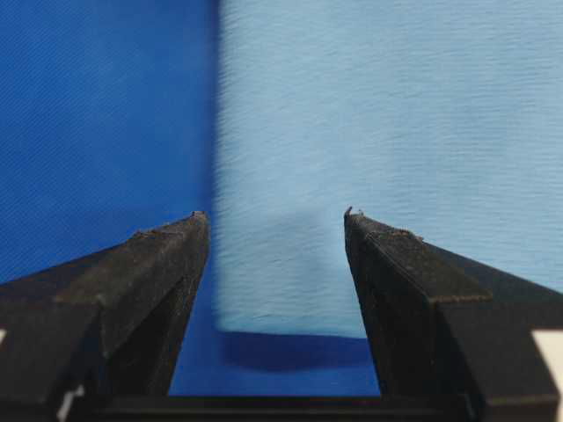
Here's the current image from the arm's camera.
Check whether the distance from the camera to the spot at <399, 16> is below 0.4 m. Yes.
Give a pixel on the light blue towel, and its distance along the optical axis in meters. <397, 114>, 0.185 m
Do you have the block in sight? No.
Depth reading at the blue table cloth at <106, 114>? From the viewpoint of this photo, the blue table cloth at <106, 114> is 0.205 m away.
